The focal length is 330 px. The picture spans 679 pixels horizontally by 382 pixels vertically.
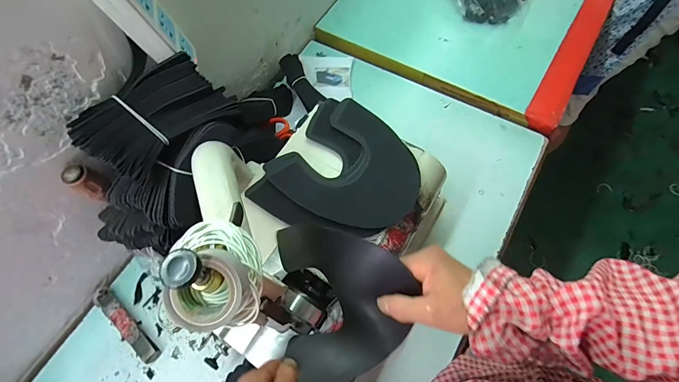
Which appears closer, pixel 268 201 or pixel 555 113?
pixel 268 201

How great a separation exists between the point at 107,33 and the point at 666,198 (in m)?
1.799

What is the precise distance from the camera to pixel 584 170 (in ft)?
4.362

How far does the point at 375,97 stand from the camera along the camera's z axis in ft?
2.171

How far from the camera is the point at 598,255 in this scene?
1224mm

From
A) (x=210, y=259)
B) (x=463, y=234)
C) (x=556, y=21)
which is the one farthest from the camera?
(x=556, y=21)

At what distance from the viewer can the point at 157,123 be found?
40.7 centimetres

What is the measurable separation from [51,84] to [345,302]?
1.300 ft

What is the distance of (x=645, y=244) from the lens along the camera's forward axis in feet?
4.056

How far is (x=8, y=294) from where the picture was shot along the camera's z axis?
435 mm

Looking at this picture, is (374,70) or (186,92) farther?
(374,70)

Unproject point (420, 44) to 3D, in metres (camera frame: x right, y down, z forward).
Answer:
(0.178, -0.320, 0.720)

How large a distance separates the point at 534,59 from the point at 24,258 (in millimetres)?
891

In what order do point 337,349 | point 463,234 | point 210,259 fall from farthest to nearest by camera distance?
point 463,234 > point 337,349 > point 210,259

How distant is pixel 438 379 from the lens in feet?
1.485

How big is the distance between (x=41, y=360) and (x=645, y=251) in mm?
1759

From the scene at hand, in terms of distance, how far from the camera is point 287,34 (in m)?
0.663

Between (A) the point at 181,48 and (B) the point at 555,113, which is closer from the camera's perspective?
(A) the point at 181,48

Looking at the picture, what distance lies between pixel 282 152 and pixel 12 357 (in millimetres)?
508

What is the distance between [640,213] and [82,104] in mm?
1728

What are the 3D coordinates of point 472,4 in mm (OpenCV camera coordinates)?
(278, -392, 692)

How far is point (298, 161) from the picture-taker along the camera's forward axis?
0.461 m

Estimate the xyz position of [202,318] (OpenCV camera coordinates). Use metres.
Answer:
(-0.087, 0.082, 0.211)
